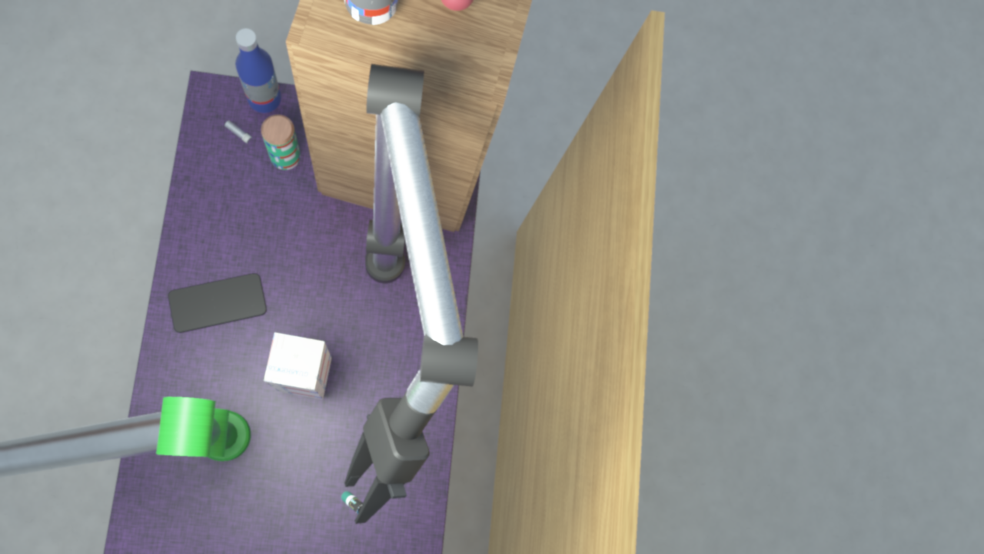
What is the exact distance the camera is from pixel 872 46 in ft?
8.990

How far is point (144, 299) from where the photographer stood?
7.553ft

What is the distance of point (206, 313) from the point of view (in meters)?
1.490

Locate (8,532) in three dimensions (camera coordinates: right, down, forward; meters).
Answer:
(-1.181, 0.624, 2.148)

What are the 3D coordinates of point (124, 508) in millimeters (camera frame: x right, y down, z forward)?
(-592, 373, 1419)

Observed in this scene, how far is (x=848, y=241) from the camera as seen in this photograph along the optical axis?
102.11 inches

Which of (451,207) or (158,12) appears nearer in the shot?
(451,207)

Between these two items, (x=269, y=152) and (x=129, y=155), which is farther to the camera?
(x=129, y=155)

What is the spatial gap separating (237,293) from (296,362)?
274 millimetres

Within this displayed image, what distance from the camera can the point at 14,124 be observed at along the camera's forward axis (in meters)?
2.353

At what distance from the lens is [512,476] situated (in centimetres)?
203.0

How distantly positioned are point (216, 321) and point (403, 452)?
0.630 metres

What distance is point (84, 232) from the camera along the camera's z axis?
2.318m

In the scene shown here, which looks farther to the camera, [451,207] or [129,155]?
[129,155]

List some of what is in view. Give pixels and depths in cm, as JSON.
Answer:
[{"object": "box", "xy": [298, 365], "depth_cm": 129.3}, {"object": "phone", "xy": [217, 302], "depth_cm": 149.6}]

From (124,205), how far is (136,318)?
309 millimetres

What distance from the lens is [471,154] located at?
3.908 ft

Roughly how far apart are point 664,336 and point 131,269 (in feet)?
4.762
